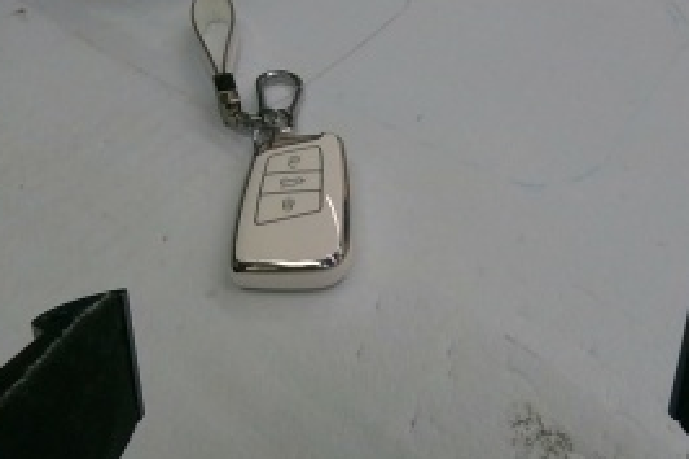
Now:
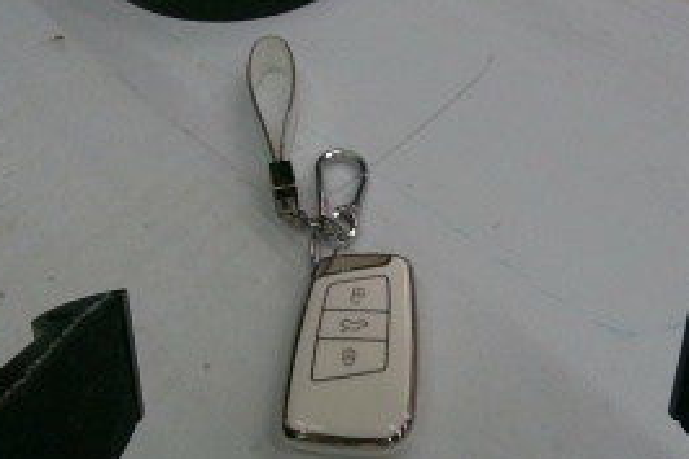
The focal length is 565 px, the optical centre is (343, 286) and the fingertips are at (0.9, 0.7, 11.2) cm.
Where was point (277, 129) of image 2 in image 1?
[221, 60]
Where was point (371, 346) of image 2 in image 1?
[307, 194]
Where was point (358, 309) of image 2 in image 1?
[295, 171]
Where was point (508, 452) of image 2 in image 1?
[437, 279]
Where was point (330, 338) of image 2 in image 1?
[271, 193]
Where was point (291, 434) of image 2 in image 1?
[239, 268]
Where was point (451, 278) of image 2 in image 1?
[381, 157]
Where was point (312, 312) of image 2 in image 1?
[254, 178]
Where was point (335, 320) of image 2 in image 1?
[275, 180]
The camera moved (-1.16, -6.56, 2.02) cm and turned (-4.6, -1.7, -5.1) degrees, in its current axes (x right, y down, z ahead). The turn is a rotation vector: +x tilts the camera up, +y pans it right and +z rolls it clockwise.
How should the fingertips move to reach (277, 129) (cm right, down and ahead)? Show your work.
Same point in image 1: (221, 60)
Lens distortion: small
Corrected for the turn = (221, 60) rotated by (4.6, 1.7, 5.1) degrees = (257, -3)
Parallax in y = -3 - 129 = -132 px
Pixels from centre = -3 - 286 = -289 px
Depth = (focal length · move down - pixels from centre · move ahead) / parallax = (565 · (-6.56) - (-289) · 2.02) / (-132) = (-3706.4 - (-583.78)) / (-132) = -3122.62 / (-132) = 23.7 cm
Right of the camera = (x - centre x) · depth / focal length = (277 - 343) · 23.7 / 565 = -2.8 cm
Down from the camera = (y - centre y) · depth / focal length = (129 - 286) · 23.7 / 565 = -6.6 cm
Offset = (right, down, depth) - fingertips = (-2.8, -6.6, 23.7) - (0.9, 0.7, 11.2) = (-3.7, -7.3, 12.5) cm
Is that point where the fingertips would close? no
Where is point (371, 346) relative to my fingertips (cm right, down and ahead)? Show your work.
Same point in image 1: (307, 194)
Lens distortion: small
Corrected for the turn = (307, 194) rotated by (4.6, 1.7, 5.1) degrees = (334, 145)
Parallax in y = 145 - 346 = -201 px
Pixels from centre = 145 - 286 = -141 px
Depth = (focal length · move down - pixels from centre · move ahead) / parallax = (565 · (-6.56) - (-141) · 2.02) / (-201) = (-3706.4 - (-284.82)) / (-201) = -3421.58 / (-201) = 17.0 cm
Right of the camera = (x - centre x) · depth / focal length = (371 - 343) · 17.0 / 565 = 0.8 cm
Down from the camera = (y - centre y) · depth / focal length = (346 - 286) · 17.0 / 565 = 1.8 cm
Offset = (right, down, depth) - fingertips = (0.8, 1.8, 17.0) - (0.9, 0.7, 11.2) = (-0.1, 1.1, 5.8) cm
Is that point where the fingertips would close? no
